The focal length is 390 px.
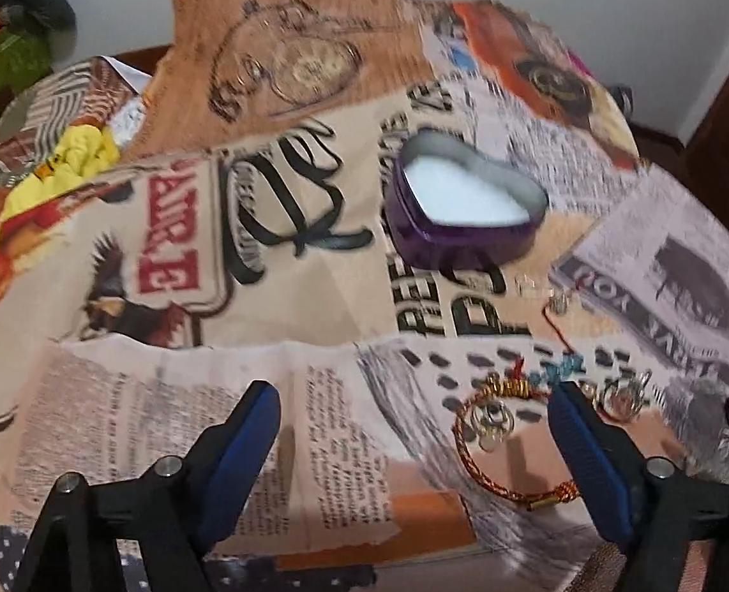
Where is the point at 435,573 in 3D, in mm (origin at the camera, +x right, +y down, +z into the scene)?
(21, 96, 108)

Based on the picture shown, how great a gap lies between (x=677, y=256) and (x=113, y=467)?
0.39m

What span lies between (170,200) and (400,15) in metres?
0.63

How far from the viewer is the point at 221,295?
0.21 meters

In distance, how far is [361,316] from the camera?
0.637ft

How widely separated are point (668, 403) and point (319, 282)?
20.5cm

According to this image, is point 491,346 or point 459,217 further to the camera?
point 459,217

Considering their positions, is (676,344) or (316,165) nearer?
(676,344)

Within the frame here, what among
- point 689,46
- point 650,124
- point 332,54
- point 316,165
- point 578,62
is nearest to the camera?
point 316,165

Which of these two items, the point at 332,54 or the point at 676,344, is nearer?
the point at 676,344

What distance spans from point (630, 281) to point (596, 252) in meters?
0.03

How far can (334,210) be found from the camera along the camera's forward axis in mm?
244

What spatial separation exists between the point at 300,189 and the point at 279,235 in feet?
0.16

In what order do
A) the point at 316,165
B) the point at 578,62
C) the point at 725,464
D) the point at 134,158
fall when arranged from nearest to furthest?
the point at 725,464
the point at 316,165
the point at 134,158
the point at 578,62

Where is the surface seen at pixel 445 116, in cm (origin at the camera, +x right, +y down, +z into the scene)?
(6.3, -14.7, 29.3)

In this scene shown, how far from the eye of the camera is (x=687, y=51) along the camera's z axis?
1128 millimetres

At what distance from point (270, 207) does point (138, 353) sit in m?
0.13

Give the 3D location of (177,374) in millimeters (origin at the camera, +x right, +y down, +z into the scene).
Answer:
(-89, 37, 167)

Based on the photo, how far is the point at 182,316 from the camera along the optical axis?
195 mm

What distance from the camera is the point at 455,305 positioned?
0.20 meters

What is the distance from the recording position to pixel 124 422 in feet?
0.47

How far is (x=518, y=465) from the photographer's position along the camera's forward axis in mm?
139

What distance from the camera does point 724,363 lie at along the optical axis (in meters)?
0.16
